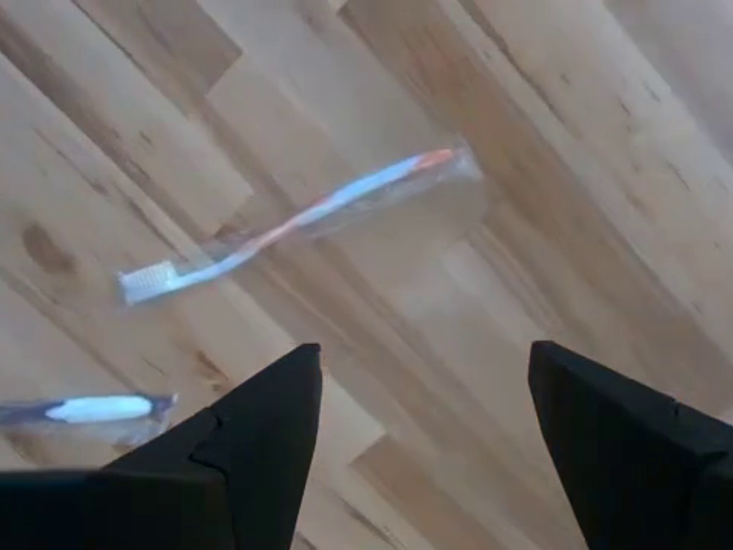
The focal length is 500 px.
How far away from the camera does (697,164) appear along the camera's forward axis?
0.231 metres

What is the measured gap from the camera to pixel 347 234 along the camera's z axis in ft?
0.839

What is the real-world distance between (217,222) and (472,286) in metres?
0.137

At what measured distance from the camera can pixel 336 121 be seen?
0.243 metres

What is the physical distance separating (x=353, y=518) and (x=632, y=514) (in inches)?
10.16

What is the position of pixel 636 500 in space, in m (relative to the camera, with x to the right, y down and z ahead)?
(0.038, 0.032, 0.068)

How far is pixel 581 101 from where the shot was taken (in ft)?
0.754

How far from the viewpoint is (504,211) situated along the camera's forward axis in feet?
0.805

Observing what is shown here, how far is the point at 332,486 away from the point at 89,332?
165 mm

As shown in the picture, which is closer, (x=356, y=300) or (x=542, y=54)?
(x=542, y=54)

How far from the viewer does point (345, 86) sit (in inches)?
9.40

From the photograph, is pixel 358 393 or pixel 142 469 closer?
pixel 142 469

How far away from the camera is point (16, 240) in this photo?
27.4 cm

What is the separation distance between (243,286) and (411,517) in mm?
168

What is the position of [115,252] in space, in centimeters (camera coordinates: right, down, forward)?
(-13.5, -1.2, 27.0)

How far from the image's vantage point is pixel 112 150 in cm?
25.7

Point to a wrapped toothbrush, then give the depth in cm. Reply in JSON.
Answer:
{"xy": [293, 222], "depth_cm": 25.7}

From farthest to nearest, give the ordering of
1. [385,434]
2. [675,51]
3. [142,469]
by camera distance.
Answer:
[385,434]
[675,51]
[142,469]
